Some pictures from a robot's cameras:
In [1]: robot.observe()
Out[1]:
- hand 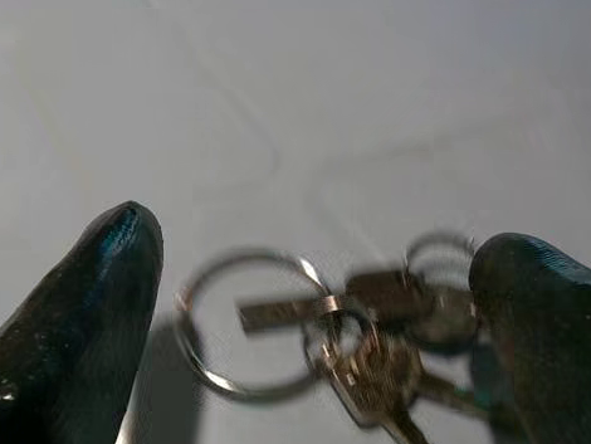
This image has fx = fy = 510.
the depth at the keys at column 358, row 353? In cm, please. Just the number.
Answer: 11.8
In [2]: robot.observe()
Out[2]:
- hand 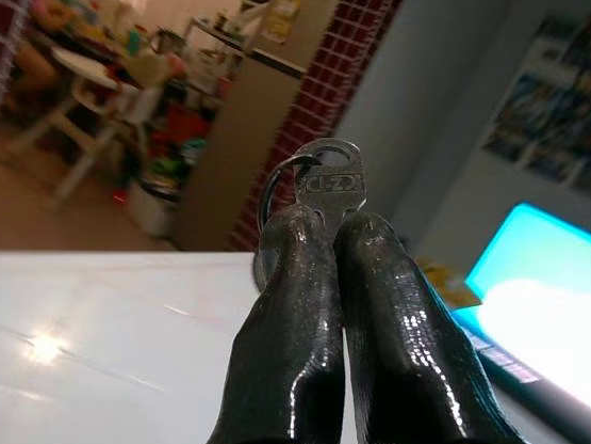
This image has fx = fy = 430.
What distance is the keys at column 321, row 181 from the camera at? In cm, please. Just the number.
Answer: 11.5
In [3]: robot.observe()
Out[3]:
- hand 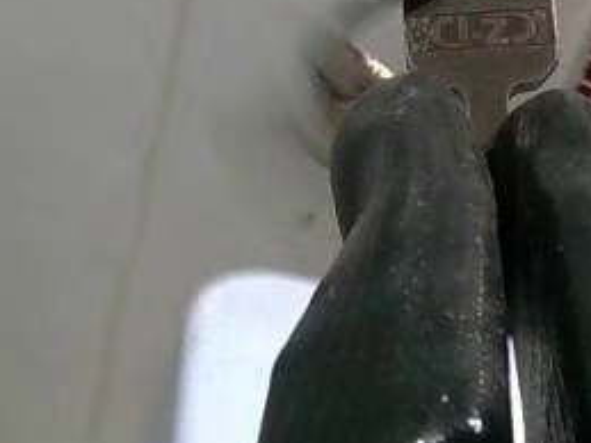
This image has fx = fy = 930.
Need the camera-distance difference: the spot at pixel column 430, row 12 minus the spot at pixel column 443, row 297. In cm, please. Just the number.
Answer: 4.5
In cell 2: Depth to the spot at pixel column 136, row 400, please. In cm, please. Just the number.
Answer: 28.8
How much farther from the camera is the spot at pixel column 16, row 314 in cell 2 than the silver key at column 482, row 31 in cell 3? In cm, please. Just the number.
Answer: 19.9
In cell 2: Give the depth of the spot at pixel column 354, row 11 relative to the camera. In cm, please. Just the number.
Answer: 131.7
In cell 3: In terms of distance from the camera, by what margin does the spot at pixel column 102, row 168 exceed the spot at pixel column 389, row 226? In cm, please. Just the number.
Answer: 64.3
